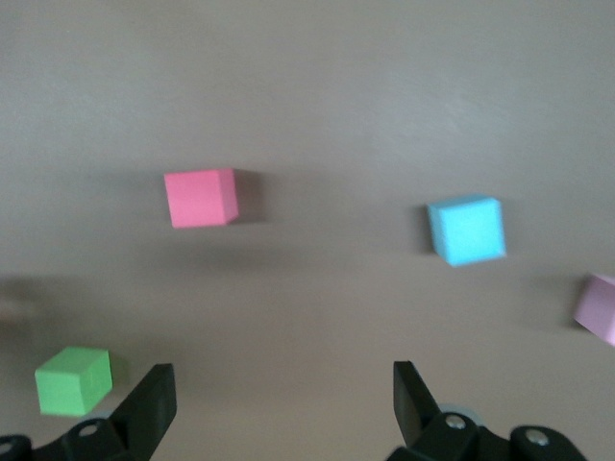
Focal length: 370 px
[request] Tell me the distance between the camera and the spot at pixel (571, 137). A rough figure will do.
[reply] about 415 millimetres
[request] Can you tell me whether the spot at pixel (494, 427) or the spot at pixel (536, 169) is closer to the camera?
[reply] the spot at pixel (536, 169)
[request] What distance separates the spot at pixel (498, 166) from the camera? A rough figure will do.
[reply] about 427 millimetres
[request] What's the camera depth reading for the spot at pixel (189, 25)? A rough figure will do.
[reply] about 420 millimetres
